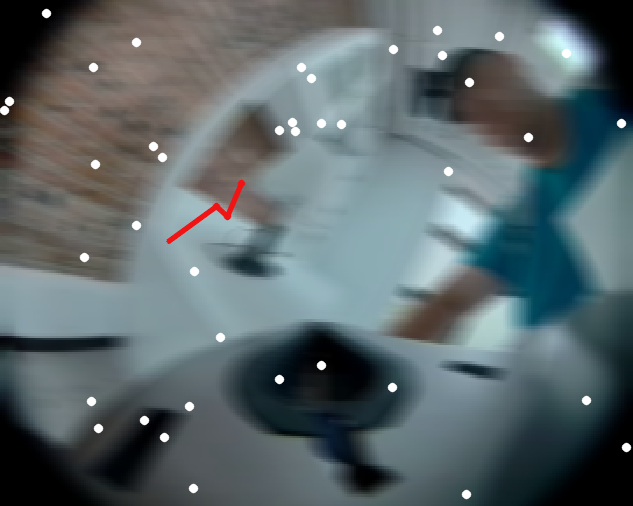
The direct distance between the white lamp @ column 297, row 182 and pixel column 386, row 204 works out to one thousand three hundred seventy-two millimetres.
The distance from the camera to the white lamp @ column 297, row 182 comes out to two hundred seventy-six millimetres.
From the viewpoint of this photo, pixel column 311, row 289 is five hundred eighty-six millimetres away.
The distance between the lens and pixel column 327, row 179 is three hundred eleven millimetres.
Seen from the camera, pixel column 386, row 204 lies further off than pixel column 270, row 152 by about six hundred eighty-two millimetres.
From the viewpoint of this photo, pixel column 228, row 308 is one hundred ninety-two millimetres away.
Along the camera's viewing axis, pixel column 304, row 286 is five hundred sixty-eight millimetres out.
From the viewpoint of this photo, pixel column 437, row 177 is one thousand two hundred ninety millimetres away.
